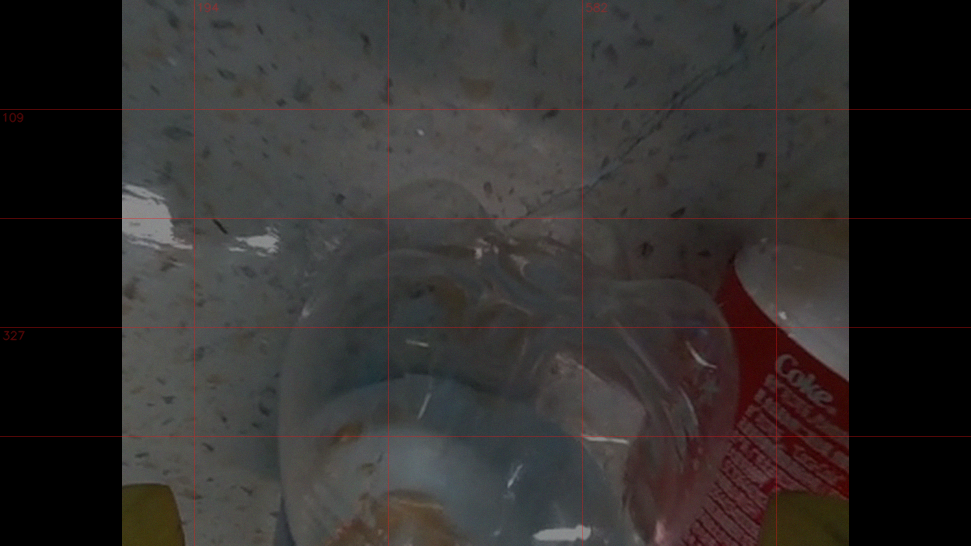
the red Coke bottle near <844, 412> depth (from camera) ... 100 mm
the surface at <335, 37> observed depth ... 109 mm
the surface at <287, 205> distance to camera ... 121 mm
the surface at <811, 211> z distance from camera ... 137 mm
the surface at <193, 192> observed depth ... 117 mm
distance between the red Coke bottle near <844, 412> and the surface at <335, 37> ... 91 mm
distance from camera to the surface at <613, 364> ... 136 mm
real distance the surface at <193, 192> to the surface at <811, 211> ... 112 mm
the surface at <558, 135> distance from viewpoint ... 122 mm
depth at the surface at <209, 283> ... 126 mm
